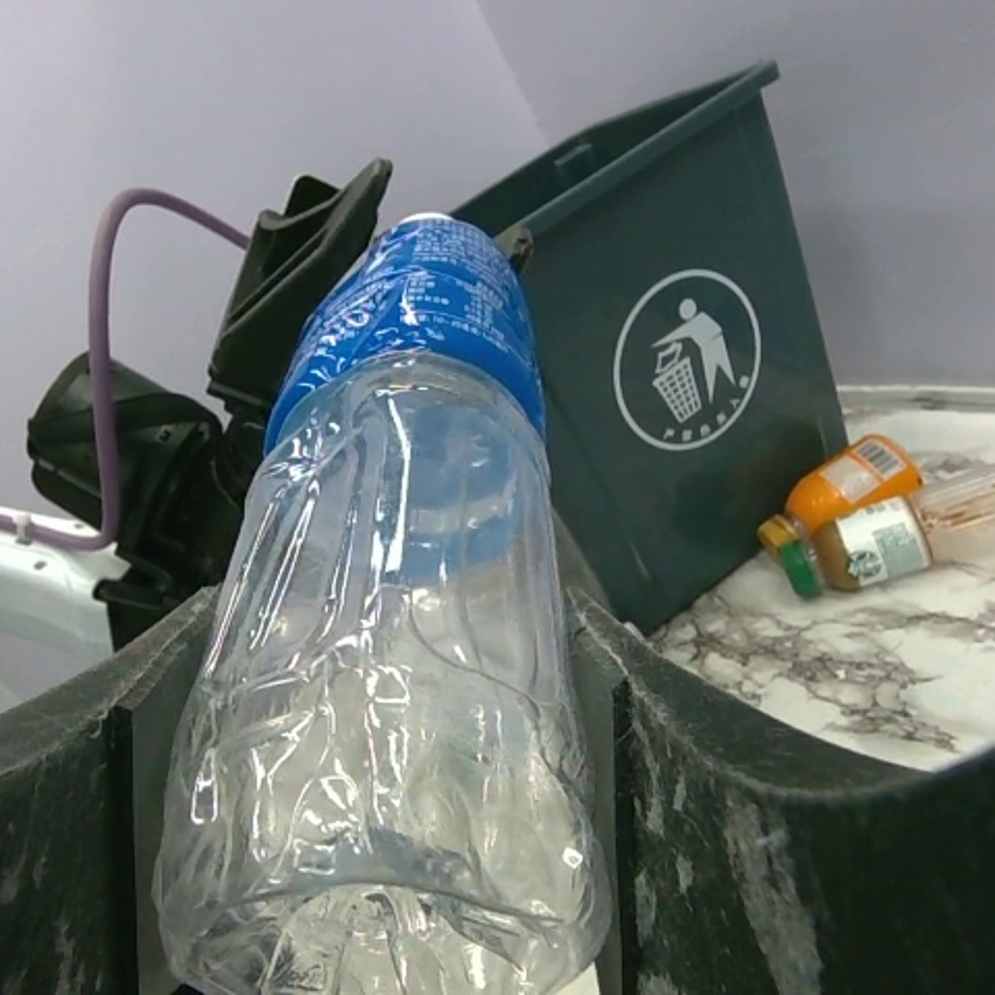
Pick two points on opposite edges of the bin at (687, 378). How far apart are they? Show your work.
True span ~ 40.9 cm
Opposite edges: (608, 121), (756, 548)
Apparent span = sqrt((756 - 608)**2 + (548 - 121)**2) = 452 px
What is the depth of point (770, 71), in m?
0.552
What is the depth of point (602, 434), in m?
0.581
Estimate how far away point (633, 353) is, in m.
0.570
